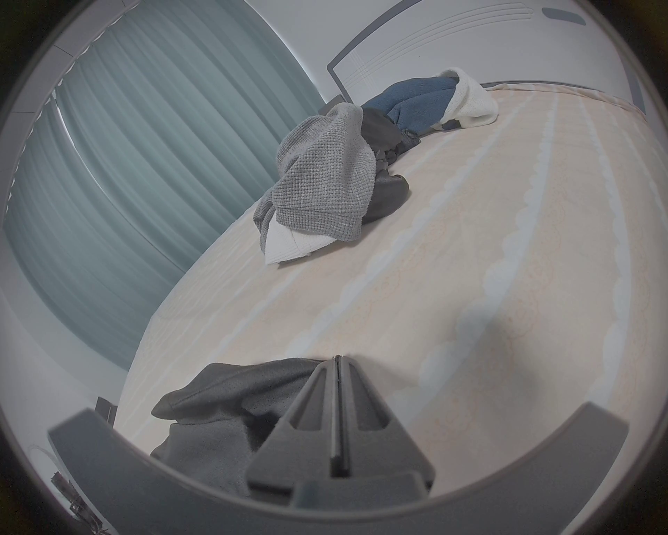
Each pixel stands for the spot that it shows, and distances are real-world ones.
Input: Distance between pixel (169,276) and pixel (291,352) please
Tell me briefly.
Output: Roughly 160.5 centimeters in a straight line.
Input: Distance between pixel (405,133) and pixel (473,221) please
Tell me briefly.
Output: Roughly 26.1 centimeters in a straight line.
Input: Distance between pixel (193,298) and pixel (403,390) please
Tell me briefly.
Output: Roughly 51.7 centimeters in a straight line.
